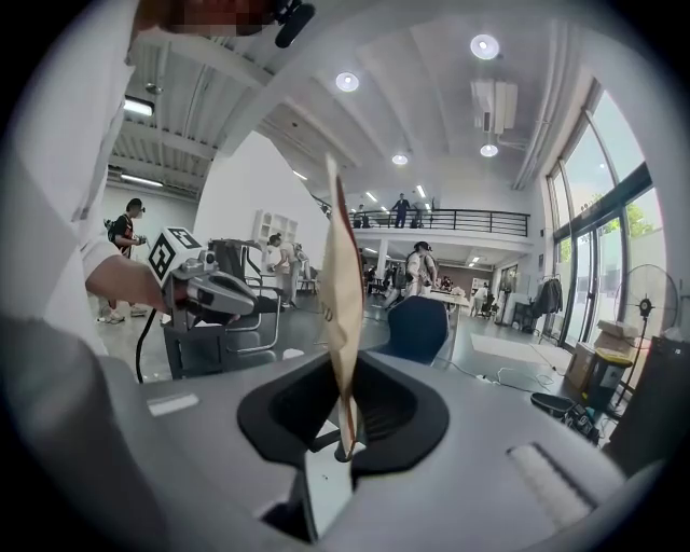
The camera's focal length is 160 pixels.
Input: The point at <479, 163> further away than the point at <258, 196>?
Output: Yep
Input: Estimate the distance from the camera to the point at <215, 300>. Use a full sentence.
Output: The distance from the camera to the point at <215, 300> is 0.19m.
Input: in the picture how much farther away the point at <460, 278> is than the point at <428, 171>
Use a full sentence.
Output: The front-to-back separation from the point at <428, 171> back to the point at <460, 278> is 1.56m.
